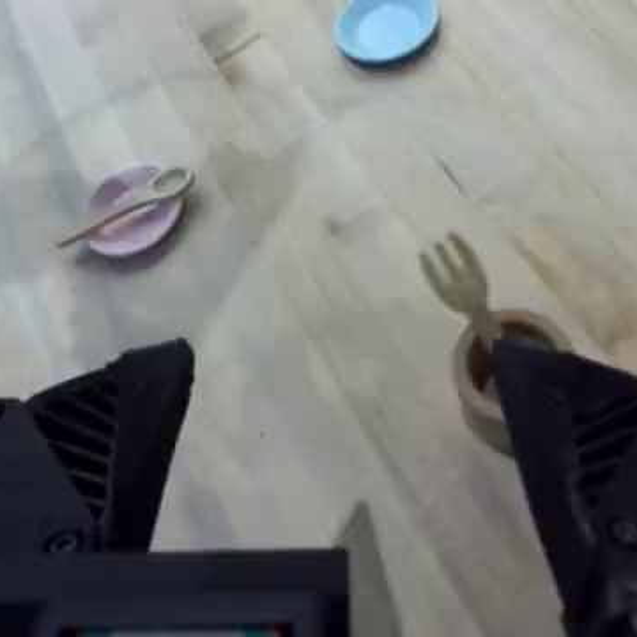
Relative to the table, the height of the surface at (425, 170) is 0.0 cm.
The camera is 35.8 cm above the table.
